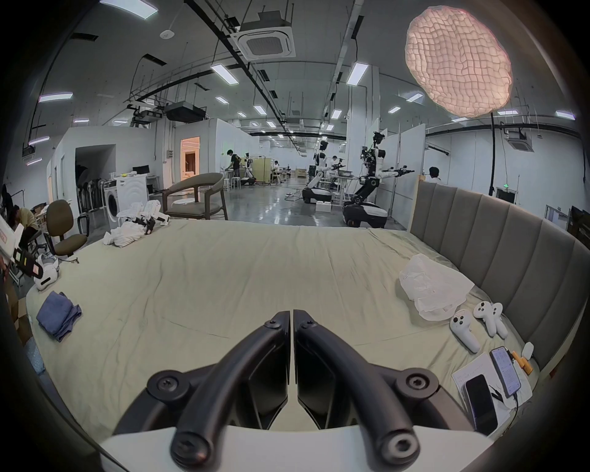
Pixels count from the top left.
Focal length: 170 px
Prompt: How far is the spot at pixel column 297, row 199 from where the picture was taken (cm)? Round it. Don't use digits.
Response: Four hundred fifty-eight centimetres

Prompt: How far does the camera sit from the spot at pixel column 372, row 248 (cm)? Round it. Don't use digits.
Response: Seventy-six centimetres

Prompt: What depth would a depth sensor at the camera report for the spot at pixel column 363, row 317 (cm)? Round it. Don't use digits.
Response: Thirty-eight centimetres

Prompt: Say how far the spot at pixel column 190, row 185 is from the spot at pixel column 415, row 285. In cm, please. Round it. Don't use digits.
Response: Two hundred seven centimetres

